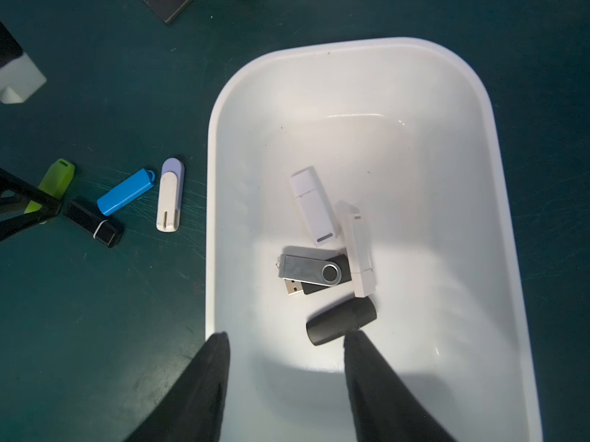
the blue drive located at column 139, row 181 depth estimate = 223 mm
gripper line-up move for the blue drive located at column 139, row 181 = 128 mm left, 12 mm up
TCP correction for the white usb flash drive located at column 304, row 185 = 20 mm right, 14 mm up
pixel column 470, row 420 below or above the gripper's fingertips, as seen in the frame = below
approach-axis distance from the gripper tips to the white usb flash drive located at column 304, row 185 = 137 mm
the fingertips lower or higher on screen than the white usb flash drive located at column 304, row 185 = lower
